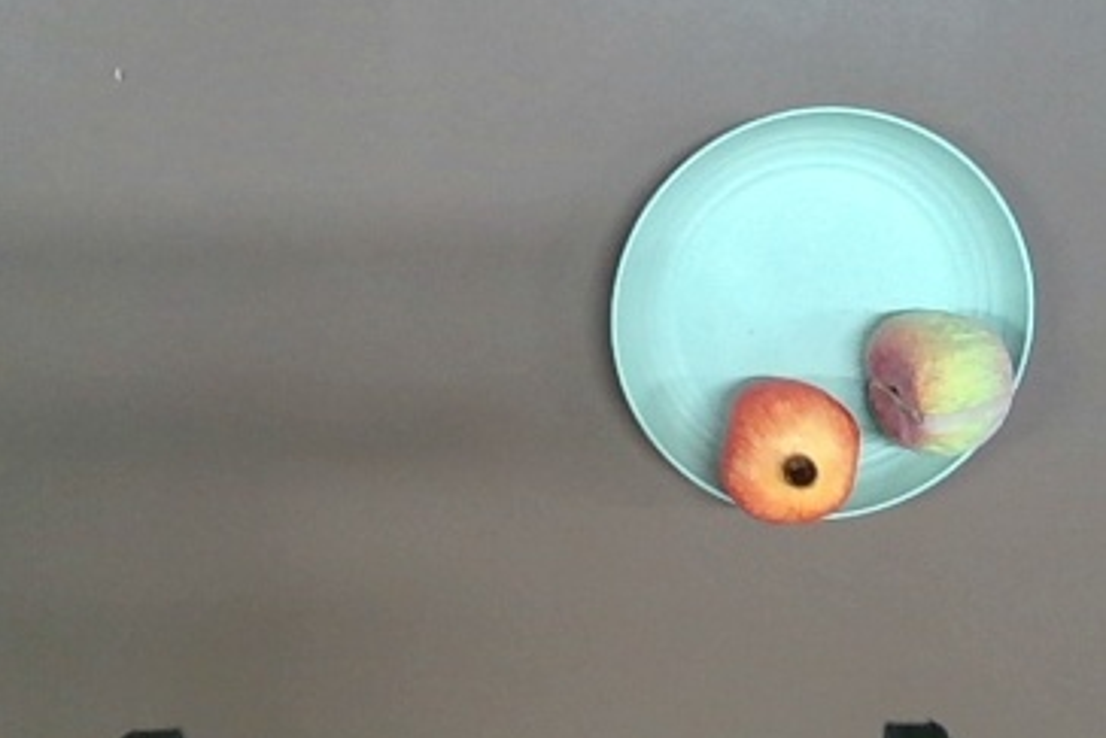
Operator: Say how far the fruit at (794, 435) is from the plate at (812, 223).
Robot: 11.8cm
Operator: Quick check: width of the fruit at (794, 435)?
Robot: 6.6cm
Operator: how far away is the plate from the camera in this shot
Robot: 63.3cm
